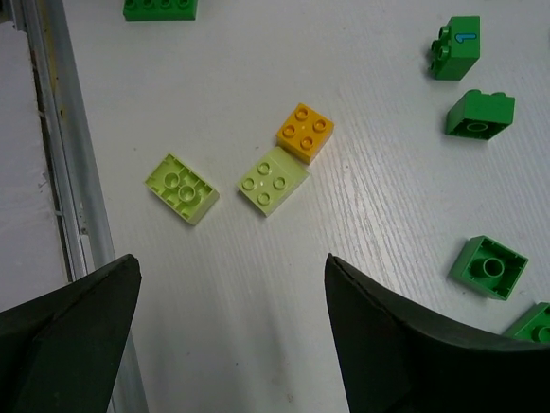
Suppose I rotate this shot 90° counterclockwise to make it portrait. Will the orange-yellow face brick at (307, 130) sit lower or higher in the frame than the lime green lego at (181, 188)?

higher

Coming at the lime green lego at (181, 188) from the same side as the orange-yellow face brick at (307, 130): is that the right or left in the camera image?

right

